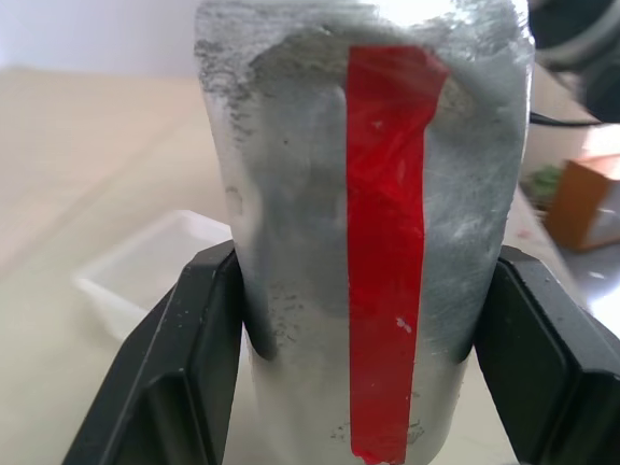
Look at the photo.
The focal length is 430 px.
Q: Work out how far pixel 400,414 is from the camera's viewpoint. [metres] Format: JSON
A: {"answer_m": 0.085}
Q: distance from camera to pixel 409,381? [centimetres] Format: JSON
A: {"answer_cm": 8.0}
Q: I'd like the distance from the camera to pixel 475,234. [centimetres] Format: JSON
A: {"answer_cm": 6.6}
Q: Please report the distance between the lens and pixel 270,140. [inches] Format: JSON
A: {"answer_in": 2.4}
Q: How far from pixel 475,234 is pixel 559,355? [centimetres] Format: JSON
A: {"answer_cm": 2.1}
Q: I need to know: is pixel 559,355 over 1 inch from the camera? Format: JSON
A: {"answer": true}
